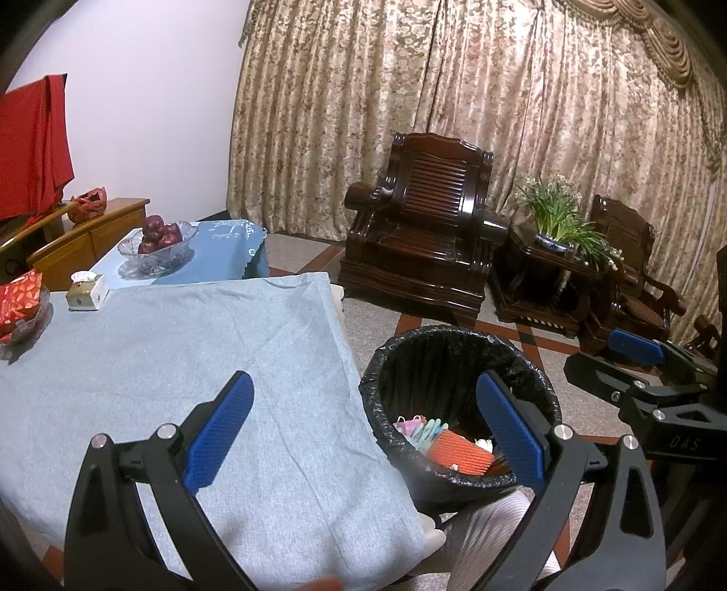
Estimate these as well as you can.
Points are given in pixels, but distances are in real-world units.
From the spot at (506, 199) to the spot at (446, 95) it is 0.87 meters.
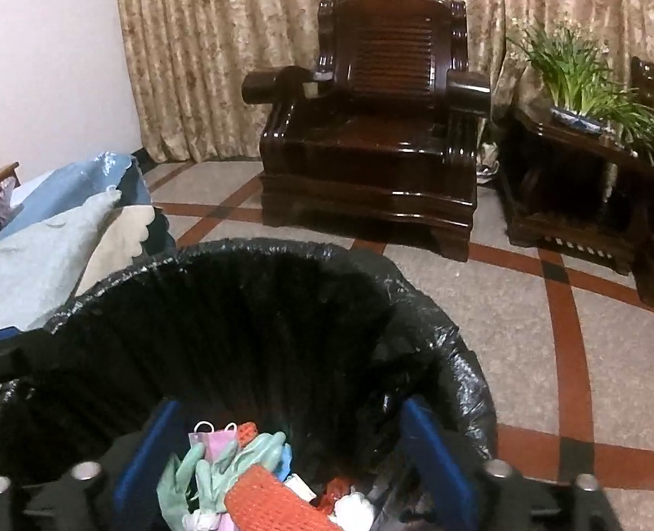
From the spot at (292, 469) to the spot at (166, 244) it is 0.41 meters.
